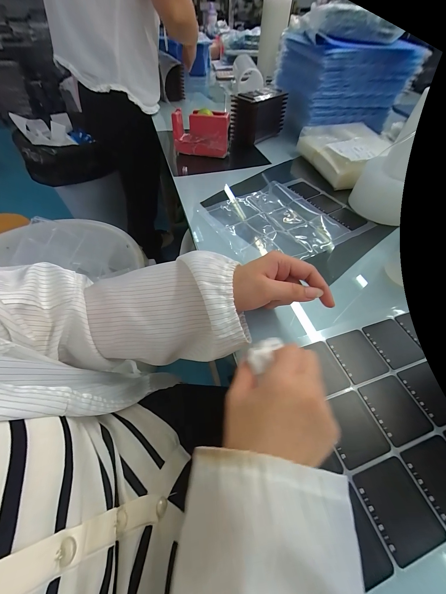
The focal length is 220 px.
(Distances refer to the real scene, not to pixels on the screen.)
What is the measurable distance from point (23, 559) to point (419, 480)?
0.966 ft

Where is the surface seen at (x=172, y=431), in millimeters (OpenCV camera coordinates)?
(-72, 191, 313)

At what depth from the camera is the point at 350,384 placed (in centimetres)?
23.8

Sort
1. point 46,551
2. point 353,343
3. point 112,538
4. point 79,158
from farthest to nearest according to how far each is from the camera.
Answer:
point 79,158 → point 353,343 → point 112,538 → point 46,551

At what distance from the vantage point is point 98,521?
183mm

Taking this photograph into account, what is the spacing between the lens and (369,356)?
260 mm

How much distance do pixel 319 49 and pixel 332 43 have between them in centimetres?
2.9

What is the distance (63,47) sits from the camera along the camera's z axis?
0.56 meters

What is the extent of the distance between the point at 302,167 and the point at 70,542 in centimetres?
75.3

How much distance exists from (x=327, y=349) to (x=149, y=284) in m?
0.24

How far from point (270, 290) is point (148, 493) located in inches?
9.46

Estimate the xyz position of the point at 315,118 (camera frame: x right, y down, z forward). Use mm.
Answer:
(234, -454, 560)

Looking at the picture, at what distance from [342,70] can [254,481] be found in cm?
74.4

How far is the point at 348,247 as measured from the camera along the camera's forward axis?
1.228 ft

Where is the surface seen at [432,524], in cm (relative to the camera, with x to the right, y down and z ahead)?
(16.6, 18.1, 17.5)

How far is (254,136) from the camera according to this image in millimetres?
595

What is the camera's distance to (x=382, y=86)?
517 millimetres

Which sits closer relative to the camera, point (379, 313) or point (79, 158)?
point (379, 313)

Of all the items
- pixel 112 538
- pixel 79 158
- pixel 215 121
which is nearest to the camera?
pixel 112 538

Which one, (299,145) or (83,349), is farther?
(299,145)

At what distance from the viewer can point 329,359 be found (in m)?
0.25

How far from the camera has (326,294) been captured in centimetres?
23.8

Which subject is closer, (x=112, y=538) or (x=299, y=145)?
(x=112, y=538)
